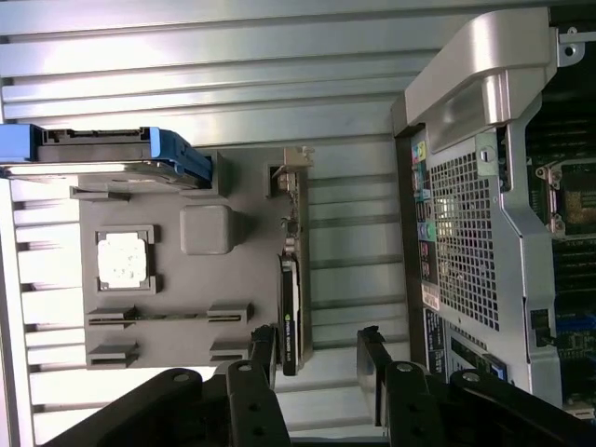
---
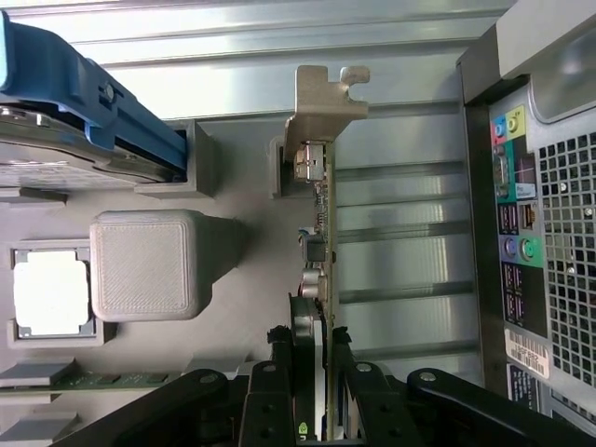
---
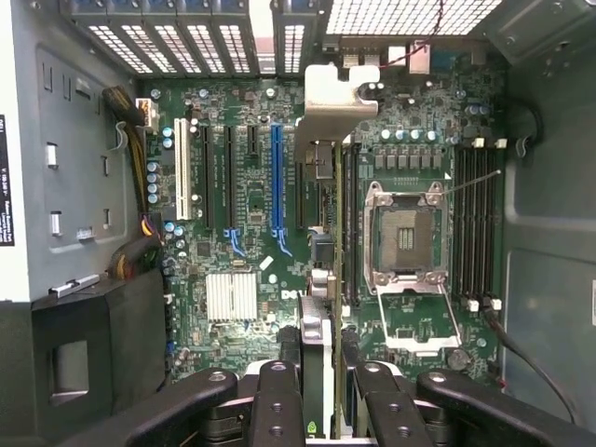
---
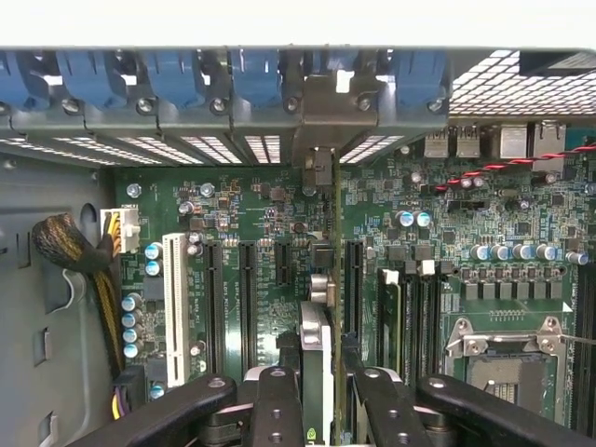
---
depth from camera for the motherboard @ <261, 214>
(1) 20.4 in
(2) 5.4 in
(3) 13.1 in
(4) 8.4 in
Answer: (4)
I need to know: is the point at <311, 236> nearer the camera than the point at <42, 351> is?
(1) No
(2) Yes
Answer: (1)
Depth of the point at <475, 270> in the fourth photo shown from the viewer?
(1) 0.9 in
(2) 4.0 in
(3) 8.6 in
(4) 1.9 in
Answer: (3)
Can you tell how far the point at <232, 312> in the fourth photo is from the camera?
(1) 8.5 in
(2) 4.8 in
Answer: (1)
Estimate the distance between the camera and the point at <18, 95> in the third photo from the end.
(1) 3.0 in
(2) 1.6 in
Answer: (1)
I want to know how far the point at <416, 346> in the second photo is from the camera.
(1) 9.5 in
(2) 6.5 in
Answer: (1)
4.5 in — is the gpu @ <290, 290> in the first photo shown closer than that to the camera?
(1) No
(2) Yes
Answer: (1)
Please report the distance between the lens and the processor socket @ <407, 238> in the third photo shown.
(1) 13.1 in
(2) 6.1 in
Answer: (1)
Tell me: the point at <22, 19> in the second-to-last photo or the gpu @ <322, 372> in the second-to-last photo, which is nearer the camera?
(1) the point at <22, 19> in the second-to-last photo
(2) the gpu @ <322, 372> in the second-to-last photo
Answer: (2)
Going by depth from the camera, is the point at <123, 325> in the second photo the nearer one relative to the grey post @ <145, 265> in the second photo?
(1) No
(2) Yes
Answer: (1)
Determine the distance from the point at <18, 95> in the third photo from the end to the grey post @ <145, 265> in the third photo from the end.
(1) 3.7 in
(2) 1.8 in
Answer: (2)
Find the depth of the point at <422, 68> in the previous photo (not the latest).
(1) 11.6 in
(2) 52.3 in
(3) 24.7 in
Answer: (1)
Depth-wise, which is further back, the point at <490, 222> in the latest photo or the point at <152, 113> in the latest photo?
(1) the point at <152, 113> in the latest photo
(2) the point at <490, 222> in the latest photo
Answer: (2)
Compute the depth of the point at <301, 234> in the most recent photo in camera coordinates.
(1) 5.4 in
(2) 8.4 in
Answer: (2)
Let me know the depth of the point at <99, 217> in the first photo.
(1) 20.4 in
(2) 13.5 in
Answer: (2)
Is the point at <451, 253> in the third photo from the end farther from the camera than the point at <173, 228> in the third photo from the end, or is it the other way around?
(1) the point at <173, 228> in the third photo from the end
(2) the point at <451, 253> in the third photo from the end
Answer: (2)
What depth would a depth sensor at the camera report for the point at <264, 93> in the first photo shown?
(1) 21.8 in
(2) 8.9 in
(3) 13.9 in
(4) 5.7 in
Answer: (3)
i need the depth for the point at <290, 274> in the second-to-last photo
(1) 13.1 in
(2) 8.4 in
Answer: (1)
